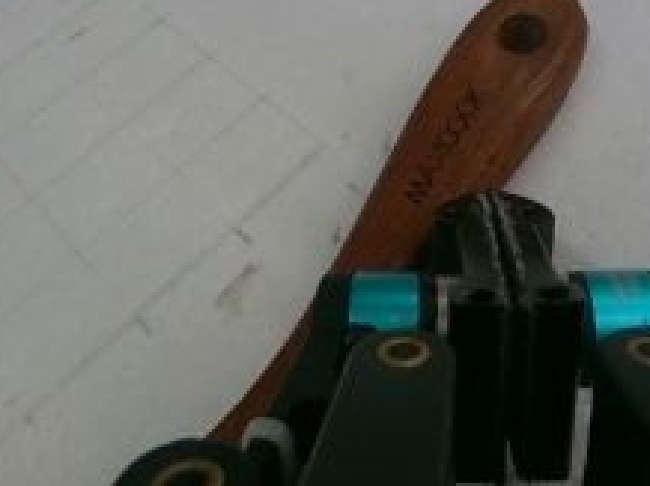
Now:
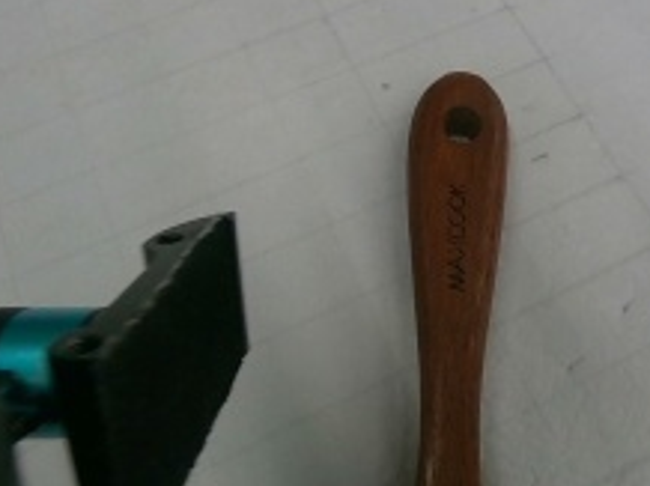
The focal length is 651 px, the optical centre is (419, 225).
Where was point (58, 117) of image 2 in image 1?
out of view
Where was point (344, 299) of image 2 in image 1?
out of view
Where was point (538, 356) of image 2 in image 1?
[81, 207]
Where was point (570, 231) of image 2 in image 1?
[112, 85]
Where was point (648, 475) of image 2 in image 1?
[204, 273]
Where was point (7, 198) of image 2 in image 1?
out of view
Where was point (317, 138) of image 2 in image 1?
out of view
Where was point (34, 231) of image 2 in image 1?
out of view
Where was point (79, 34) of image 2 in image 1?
out of view
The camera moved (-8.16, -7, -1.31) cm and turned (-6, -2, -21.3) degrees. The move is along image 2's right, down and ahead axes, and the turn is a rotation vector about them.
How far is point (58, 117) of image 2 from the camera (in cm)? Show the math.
In image 1: out of view, so can't triangulate
Depth ≈ 16.6 cm
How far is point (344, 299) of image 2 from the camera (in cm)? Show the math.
In image 1: out of view, so can't triangulate
Depth ≈ 14.8 cm
